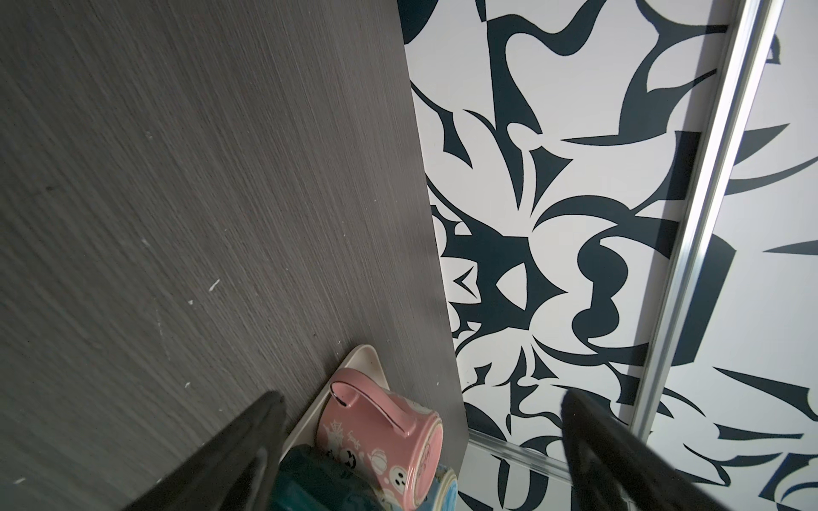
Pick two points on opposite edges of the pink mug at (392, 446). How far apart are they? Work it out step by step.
Real size ≈ 13.9 cm
Edge pixels: (324, 410), (435, 469)
Size in pixels = √((435 − 324)² + (469 − 410)²) = 126 px
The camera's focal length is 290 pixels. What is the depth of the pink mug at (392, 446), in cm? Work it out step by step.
Distance = focal length × real size ÷ size in pixels = 290 × 13.9 ÷ 126 = 32.0 cm
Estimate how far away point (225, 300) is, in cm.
22.6
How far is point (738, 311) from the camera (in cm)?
45.2
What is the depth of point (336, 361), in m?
0.34
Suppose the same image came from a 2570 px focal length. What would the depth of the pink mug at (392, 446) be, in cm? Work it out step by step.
Distance = focal length × real size ÷ size in pixels = 2570 × 13.9 ÷ 126 = 283.5 cm
